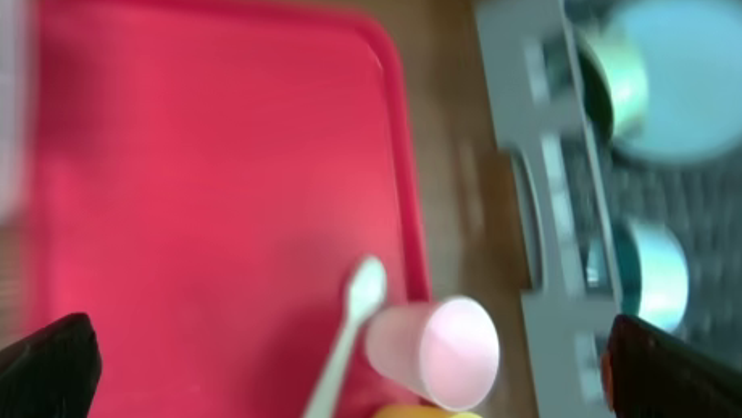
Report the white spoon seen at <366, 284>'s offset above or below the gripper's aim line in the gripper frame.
0.208 metres down
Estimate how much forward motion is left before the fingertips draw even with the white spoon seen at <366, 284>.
0.263 metres
